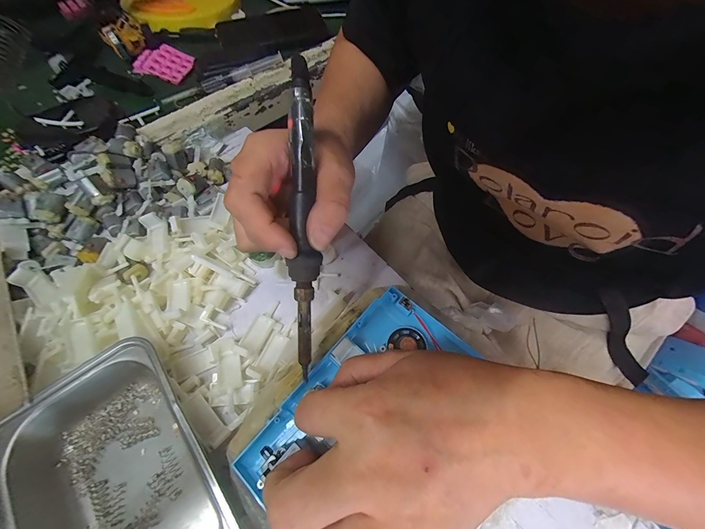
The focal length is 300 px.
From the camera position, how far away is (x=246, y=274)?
0.976 feet

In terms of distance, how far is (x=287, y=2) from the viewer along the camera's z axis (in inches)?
20.86

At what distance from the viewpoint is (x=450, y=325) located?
236 mm

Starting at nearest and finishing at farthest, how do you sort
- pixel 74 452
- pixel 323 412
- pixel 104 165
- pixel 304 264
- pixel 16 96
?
pixel 323 412 < pixel 304 264 < pixel 74 452 < pixel 104 165 < pixel 16 96

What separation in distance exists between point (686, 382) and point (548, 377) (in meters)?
0.716

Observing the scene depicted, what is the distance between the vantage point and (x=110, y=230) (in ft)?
0.973

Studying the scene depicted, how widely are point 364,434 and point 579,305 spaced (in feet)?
0.962

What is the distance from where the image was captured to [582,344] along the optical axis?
0.333 meters

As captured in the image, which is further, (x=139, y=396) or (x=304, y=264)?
(x=139, y=396)

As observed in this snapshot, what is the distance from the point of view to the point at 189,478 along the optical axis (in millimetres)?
216

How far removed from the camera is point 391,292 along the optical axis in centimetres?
23.8

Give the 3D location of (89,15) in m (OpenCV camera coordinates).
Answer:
(-0.426, -0.403, 0.489)

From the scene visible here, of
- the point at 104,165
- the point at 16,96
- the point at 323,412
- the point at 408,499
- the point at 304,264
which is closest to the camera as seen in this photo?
the point at 408,499

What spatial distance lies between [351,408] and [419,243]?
0.885 ft

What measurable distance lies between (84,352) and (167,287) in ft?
0.252

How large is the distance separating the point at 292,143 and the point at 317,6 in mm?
475

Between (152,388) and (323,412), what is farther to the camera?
(152,388)

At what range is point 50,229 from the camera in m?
0.301

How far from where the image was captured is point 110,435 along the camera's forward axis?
227mm

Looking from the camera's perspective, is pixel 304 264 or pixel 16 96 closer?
pixel 304 264

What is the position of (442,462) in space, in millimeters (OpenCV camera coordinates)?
(39, 86, 131)

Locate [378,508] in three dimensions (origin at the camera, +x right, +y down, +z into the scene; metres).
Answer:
(0.011, 0.101, 0.125)

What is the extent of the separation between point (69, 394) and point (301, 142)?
24.2cm
